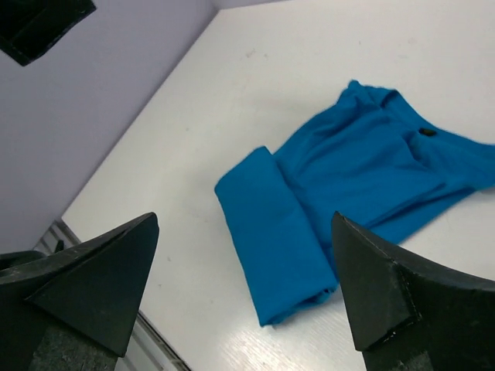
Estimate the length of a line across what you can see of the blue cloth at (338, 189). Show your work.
Actual size ≈ 29.0 cm
Edge pixels: (239, 258), (432, 126)
Size in pixels = √((432 - 239)² + (258 - 126)²) = 234 px
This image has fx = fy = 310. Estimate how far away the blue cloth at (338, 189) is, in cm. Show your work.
Distance = focal length × actual size / size in pixels = 310 × 29.0 / 234 = 38.4 cm
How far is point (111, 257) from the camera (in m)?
0.10
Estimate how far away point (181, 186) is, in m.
0.55
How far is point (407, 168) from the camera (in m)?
0.35
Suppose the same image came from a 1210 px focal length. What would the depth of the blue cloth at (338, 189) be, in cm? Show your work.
Distance = focal length × actual size / size in pixels = 1210 × 29.0 / 234 = 150.0 cm
